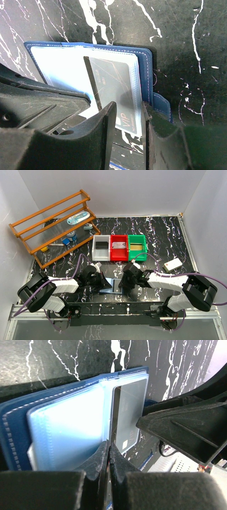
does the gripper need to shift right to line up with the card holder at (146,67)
Yep.
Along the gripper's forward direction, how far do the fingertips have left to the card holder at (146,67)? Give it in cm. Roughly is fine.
Roughly 1 cm ahead of the tips.
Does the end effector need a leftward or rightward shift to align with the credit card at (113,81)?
I'd say left.
